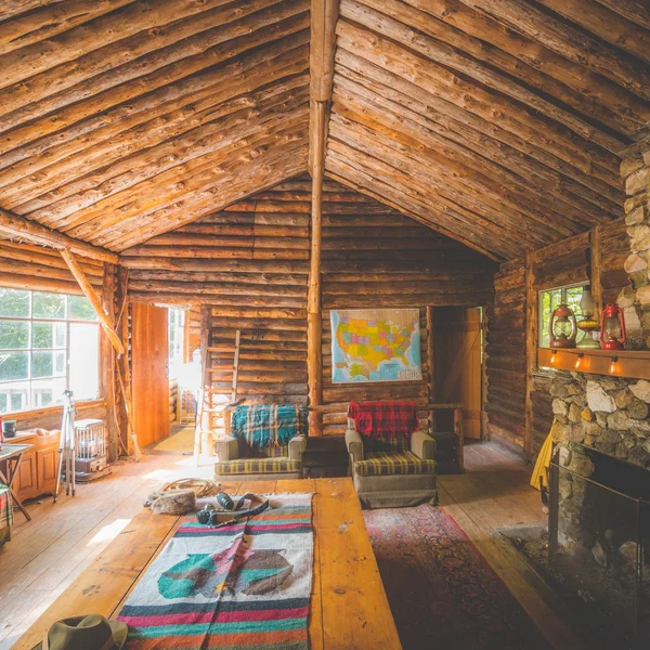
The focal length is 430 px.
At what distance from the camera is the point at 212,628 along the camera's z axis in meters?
1.83

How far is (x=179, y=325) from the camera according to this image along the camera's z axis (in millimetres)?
10523

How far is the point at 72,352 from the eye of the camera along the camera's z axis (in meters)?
6.30

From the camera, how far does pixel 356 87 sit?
438 cm

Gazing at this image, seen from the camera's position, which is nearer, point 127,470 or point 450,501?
point 450,501

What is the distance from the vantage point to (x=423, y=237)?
7.32 metres

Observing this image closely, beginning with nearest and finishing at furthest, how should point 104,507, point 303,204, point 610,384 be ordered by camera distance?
point 610,384 < point 104,507 < point 303,204

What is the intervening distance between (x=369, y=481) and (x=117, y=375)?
4.50 metres

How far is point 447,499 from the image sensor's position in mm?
5008

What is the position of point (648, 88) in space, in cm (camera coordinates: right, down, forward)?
(215, -158, 284)

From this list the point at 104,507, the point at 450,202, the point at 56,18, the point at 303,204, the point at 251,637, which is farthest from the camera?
the point at 303,204

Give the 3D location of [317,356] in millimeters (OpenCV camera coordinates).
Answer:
(-119, 541, 7223)

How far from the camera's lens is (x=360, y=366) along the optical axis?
7281 mm

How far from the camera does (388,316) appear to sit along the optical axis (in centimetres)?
737

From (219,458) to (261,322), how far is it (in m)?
2.82

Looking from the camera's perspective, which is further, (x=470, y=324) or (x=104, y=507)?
(x=470, y=324)

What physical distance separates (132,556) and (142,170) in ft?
13.2

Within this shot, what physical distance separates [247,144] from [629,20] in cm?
391

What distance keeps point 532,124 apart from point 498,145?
0.48 metres

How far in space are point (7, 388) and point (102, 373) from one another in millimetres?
1532

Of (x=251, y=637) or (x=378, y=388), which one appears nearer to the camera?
(x=251, y=637)

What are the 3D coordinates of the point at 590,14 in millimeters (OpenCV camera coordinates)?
(1659, -1936, 2662)

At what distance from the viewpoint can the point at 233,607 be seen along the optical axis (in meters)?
1.97
